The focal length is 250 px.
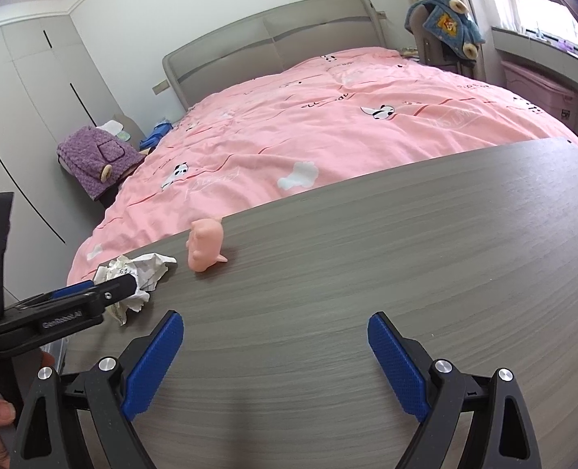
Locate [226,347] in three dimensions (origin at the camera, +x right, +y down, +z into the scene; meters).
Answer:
(-0.044, 0.079, 0.158)

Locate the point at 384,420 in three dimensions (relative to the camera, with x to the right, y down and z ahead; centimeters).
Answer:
(5.2, 9.6, 9.7)

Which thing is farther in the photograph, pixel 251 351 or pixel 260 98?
pixel 260 98

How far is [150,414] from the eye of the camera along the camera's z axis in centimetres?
12.9

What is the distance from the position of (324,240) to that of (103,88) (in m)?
2.72

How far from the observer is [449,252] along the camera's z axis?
0.15 meters

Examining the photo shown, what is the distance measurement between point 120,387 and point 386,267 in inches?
6.50

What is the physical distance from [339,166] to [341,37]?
1959 millimetres

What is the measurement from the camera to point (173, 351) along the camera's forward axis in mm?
94

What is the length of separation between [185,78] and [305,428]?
2.32 meters

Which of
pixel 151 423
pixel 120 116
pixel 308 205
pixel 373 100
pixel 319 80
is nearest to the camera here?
pixel 151 423

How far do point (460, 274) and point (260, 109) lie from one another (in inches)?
35.54

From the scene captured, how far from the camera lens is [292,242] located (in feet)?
0.69

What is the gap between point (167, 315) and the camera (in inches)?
3.89

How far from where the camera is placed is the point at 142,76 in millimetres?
1716

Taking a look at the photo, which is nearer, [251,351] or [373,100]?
[251,351]

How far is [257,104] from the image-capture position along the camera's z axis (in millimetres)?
951

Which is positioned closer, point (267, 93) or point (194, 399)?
point (194, 399)

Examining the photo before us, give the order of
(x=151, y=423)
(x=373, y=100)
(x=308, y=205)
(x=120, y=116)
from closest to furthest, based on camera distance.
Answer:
(x=151, y=423) < (x=308, y=205) < (x=373, y=100) < (x=120, y=116)

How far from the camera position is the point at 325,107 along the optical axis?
605 mm

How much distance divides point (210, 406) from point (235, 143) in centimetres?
61.1

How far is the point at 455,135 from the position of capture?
1.153 ft

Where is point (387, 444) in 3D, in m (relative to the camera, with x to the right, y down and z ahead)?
(0.053, 0.106, 0.086)
